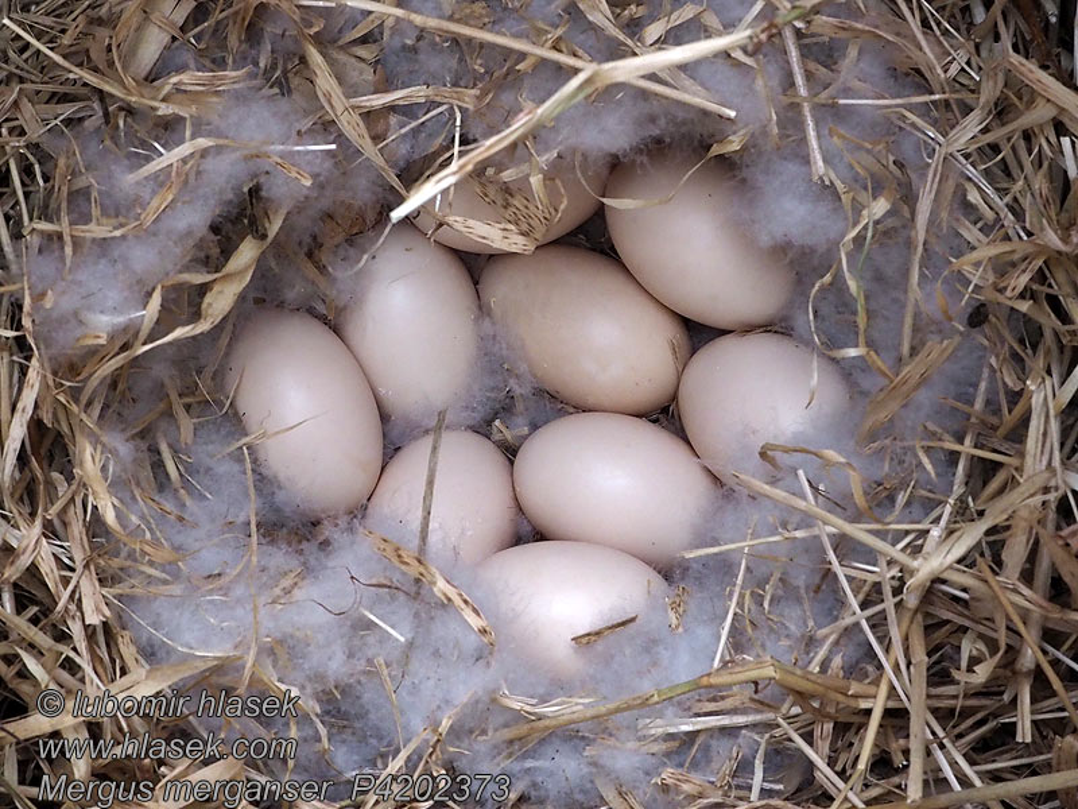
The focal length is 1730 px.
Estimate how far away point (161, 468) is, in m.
0.491
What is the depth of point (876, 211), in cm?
46.1
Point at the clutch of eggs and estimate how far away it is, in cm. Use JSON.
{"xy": [569, 352], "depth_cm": 50.6}
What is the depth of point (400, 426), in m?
0.516
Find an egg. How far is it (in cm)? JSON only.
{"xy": [588, 328], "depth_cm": 50.4}
